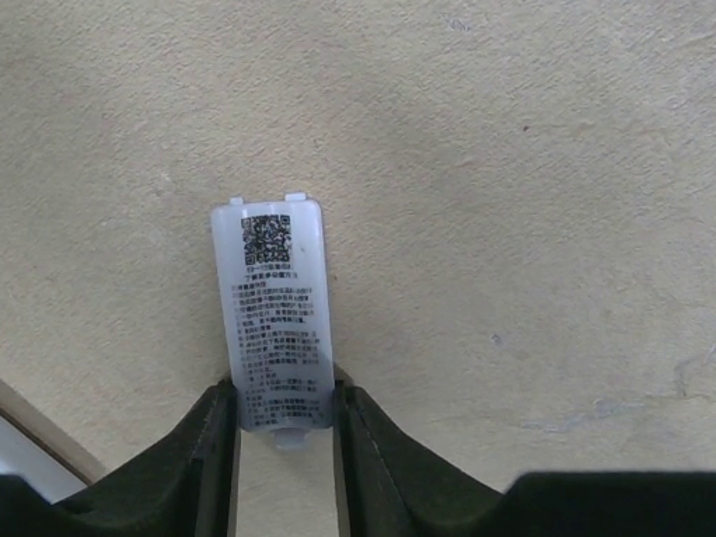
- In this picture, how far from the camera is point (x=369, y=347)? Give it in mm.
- about 148 millimetres
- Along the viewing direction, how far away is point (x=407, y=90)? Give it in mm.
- about 123 millimetres
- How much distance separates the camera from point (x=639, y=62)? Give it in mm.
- about 124 millimetres
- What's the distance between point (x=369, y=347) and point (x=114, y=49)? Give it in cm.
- about 8.6 centimetres
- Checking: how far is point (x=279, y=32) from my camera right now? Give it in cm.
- about 11.6 centimetres
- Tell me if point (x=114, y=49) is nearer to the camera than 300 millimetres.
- yes
